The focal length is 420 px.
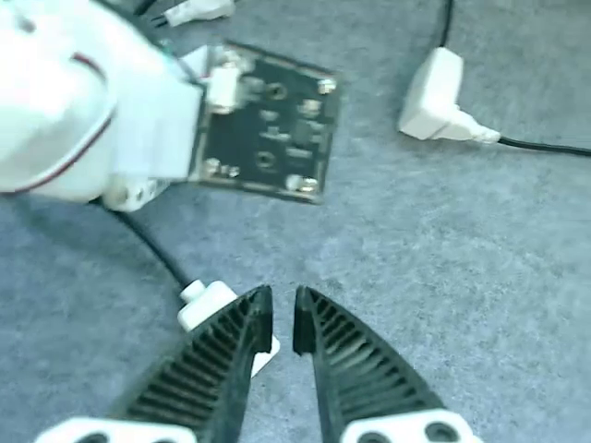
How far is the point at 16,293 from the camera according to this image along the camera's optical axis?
20.9cm

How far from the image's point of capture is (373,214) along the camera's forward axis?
0.247 m

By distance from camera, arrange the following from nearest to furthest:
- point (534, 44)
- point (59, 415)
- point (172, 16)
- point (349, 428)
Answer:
point (349, 428) → point (59, 415) → point (172, 16) → point (534, 44)

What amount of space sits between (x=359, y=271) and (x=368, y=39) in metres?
0.150

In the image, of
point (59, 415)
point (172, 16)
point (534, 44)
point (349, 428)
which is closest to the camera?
point (349, 428)

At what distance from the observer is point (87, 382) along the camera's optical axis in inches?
8.13

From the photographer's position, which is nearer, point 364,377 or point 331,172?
point 364,377

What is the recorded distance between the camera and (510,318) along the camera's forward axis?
248mm

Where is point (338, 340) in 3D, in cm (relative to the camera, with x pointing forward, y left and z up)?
(10.2, -0.8, -2.9)

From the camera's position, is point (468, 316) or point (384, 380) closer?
point (384, 380)

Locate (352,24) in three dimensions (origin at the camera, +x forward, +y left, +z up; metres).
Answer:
(0.270, -0.030, 0.128)

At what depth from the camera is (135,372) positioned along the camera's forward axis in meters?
0.211

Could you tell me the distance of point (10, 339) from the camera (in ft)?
0.672

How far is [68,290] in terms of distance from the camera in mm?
214

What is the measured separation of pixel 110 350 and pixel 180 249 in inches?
2.37

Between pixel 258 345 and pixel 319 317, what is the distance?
0.021 metres

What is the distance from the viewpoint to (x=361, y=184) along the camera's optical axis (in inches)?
9.82

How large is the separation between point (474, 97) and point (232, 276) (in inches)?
7.60

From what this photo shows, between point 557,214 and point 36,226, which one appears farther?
point 557,214

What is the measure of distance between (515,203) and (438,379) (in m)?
0.119

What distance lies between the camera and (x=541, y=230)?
26.2 cm

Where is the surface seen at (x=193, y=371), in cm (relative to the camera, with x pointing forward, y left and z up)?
(9.4, 2.5, -3.4)
